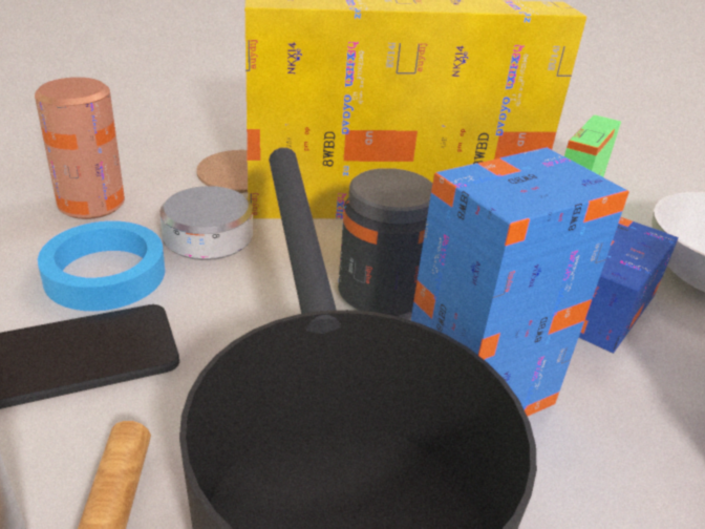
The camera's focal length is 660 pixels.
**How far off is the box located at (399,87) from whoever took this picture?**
0.597 meters

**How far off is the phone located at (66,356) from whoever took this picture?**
0.462 meters

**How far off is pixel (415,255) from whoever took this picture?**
0.507 meters

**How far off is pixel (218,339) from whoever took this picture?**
0.503 meters

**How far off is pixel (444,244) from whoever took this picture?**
0.391 meters

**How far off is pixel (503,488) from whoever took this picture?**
0.353 meters

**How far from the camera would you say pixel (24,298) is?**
0.525 meters

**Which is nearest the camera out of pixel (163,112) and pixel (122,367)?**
pixel (122,367)

